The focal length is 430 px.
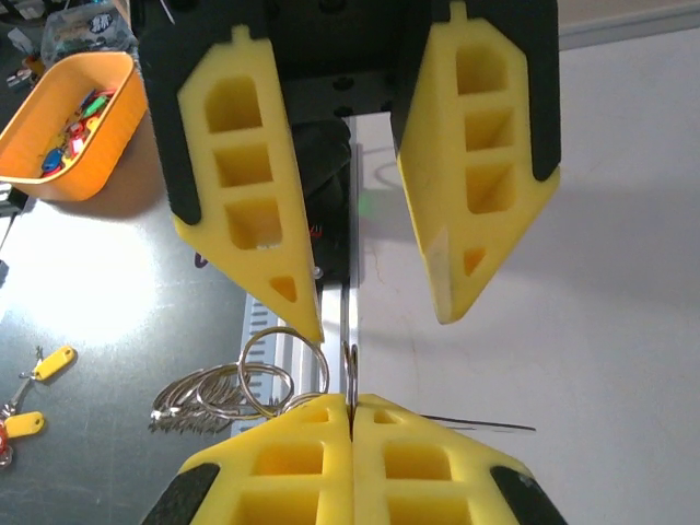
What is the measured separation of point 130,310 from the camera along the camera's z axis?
1.672ft

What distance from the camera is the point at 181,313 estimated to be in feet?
1.62

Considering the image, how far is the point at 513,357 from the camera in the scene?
39.8 centimetres

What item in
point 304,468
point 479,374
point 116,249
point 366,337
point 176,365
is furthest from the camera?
point 116,249

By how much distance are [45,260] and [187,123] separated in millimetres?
618

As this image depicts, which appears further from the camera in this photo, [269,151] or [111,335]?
[111,335]

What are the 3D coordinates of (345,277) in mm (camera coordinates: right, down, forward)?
(-3, 16, 466)

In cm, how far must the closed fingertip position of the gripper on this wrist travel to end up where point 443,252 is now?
4.1

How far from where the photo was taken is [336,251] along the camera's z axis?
0.48 m

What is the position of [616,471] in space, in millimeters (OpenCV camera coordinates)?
(216, 168, 342)

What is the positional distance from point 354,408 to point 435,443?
1.8 centimetres

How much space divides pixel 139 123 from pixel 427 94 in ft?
2.24

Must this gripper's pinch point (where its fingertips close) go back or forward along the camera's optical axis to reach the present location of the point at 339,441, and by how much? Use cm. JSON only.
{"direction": "back", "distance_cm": 2.3}

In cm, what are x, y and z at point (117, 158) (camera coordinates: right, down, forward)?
(-33.6, -15.2, 62.2)

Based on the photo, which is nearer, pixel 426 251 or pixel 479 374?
pixel 426 251

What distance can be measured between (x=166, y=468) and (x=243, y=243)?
0.41 meters

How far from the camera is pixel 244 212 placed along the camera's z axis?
91 mm

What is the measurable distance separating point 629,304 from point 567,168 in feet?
0.54

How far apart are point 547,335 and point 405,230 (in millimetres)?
181

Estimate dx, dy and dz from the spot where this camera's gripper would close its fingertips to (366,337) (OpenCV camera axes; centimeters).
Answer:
(1.8, 4.2, 34.1)

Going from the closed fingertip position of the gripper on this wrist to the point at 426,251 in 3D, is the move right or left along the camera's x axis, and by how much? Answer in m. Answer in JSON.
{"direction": "right", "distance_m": 0.019}

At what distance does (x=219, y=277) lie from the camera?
505 millimetres

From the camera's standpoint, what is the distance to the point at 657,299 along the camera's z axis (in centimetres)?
39.6

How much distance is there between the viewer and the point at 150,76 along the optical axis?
8.4 cm

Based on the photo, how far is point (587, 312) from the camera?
15.87 inches

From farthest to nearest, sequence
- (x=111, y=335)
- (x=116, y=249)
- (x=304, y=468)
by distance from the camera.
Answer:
1. (x=116, y=249)
2. (x=111, y=335)
3. (x=304, y=468)

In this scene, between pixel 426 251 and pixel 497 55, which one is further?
pixel 426 251
